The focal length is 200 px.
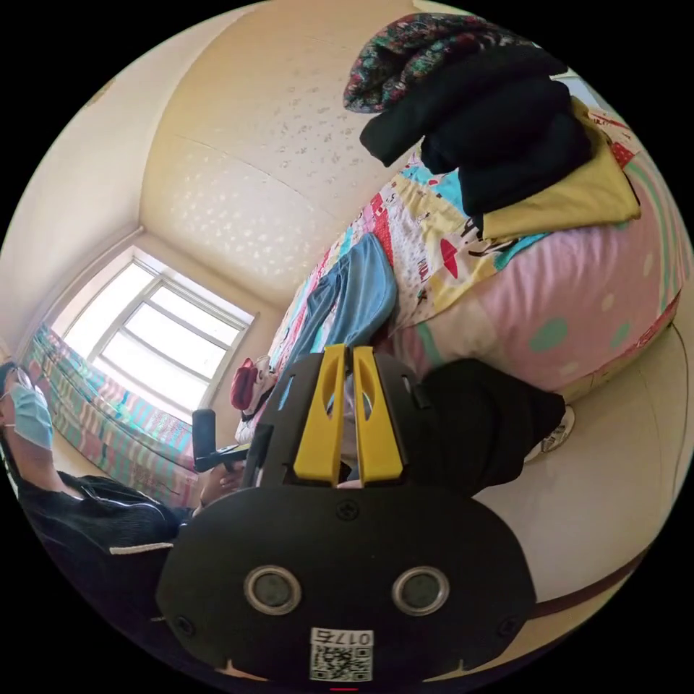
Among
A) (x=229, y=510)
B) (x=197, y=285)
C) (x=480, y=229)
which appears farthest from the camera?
(x=197, y=285)

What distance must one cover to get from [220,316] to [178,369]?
0.862 metres

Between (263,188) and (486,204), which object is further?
(263,188)

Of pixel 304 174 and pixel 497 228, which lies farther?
pixel 304 174

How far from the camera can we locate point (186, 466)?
109.0cm

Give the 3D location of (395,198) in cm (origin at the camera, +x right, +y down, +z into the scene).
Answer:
(26.0, -86.2, 90.7)

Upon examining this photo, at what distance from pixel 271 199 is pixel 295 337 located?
1.482m

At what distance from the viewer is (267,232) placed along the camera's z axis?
181.0 centimetres

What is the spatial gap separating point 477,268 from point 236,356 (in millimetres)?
2263

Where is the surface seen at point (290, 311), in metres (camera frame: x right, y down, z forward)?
(-0.559, -0.422, 1.887)

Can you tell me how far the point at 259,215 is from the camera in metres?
1.654

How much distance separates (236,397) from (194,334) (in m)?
1.658

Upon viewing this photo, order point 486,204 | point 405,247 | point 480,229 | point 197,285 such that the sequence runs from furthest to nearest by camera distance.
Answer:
point 197,285
point 405,247
point 480,229
point 486,204

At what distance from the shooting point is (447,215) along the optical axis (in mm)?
405

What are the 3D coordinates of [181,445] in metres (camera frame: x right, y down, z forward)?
(-1.366, 0.741, 1.225)

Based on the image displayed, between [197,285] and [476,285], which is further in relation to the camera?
[197,285]

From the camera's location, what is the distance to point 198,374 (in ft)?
5.971

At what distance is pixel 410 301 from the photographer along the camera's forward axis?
0.363 m

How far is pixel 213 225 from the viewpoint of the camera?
172.4cm

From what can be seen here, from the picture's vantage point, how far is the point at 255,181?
54.02 inches

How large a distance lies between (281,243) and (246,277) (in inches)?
28.09

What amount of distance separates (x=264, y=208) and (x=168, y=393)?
2.097m

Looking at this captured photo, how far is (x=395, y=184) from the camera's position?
1112 millimetres
